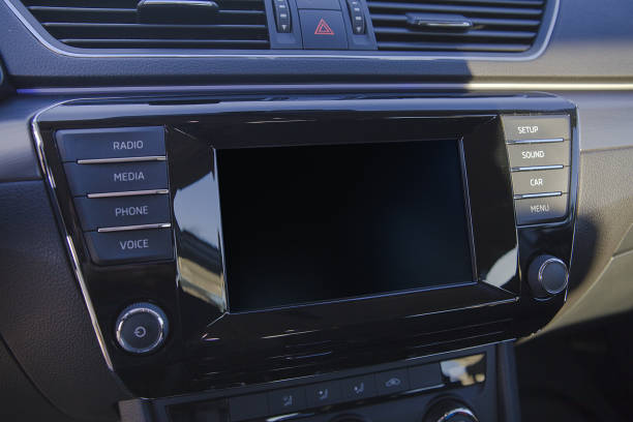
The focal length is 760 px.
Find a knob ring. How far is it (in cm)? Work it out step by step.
Position in the image: (133, 312)
Opposite edges: (123, 349), (156, 307)
Size in pixels = √((156 - 123)² + (349 - 307)²) = 53 px
Actual size ≈ 2.8 cm
Depth = focal length · actual size / size in pixels = 760 · 2.8 / 53 = 40.2 cm
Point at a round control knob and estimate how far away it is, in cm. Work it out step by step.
Position in the image: (142, 328)
Opposite edges: (119, 344), (163, 312)
Size in pixels = √((163 - 119)² + (344 - 312)²) = 54 px
Actual size ≈ 2.9 cm
Depth = focal length · actual size / size in pixels = 760 · 2.9 / 54 = 40.8 cm
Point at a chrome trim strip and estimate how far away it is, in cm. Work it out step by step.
Position in the image: (68, 238)
Opposite edges: (35, 116), (108, 368)
Size in pixels = √((108 - 35)² + (368 - 116)²) = 262 px
Actual size ≈ 13.9 cm
Depth = focal length · actual size / size in pixels = 760 · 13.9 / 262 = 40.3 cm
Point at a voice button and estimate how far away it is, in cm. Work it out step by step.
Position in the image: (129, 246)
Opposite edges: (88, 247), (171, 244)
Size in pixels = √((171 - 88)² + (247 - 244)²) = 83 px
Actual size ≈ 4.4 cm
Depth = focal length · actual size / size in pixels = 760 · 4.4 / 83 = 40.3 cm
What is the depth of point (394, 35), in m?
0.47
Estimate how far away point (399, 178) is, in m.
0.44
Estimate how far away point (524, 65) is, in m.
0.49
